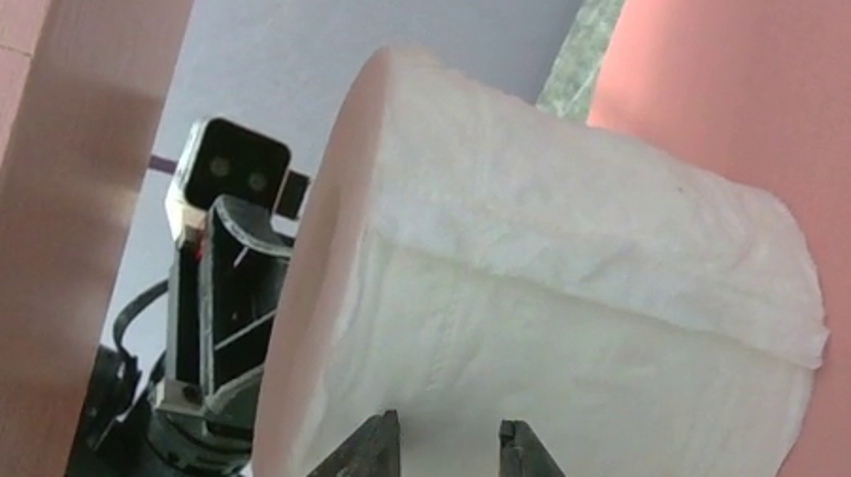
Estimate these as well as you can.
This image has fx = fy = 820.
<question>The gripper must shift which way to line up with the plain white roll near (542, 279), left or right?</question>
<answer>I'm going with right.</answer>
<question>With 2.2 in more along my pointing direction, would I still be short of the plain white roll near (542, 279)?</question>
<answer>no</answer>
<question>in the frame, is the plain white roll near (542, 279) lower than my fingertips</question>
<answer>No.</answer>
